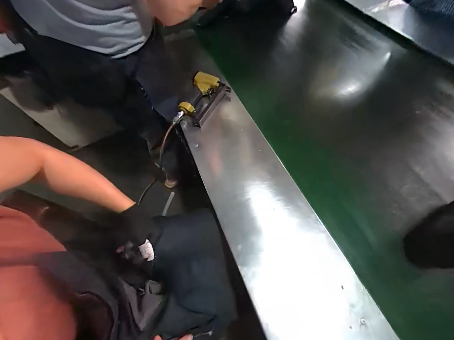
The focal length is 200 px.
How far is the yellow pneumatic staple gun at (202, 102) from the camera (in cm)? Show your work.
Opposite edges: (217, 76), (183, 117)
Physical size ≈ 17.9 cm
Size in the image = sqrt((217 - 183)^2 + (117 - 76)^2) = 53 px
Depth = focal length * physical size / size in the image = 200 * 17.9 / 53 = 67.5 cm
